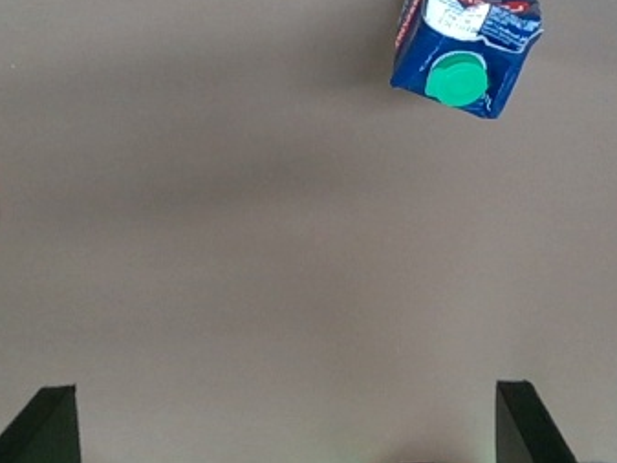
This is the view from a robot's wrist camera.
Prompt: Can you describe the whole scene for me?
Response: A mostly blue carton with a green cap sits near the top of the view, partly cut off by the edge. The rest is a plain greyish-beige surface with soft shadows. Two dark gripper fingers show at the bottom corners.

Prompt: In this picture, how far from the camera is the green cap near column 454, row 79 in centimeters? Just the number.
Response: 39.4

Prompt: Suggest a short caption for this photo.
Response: Carton on a plain surface

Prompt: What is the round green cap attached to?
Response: A mostly blue carton

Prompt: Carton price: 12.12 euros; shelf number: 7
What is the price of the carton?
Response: The carton costs 12.12 euros.

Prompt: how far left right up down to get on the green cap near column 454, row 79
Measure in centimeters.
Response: right: 8.0 and up: 6.4

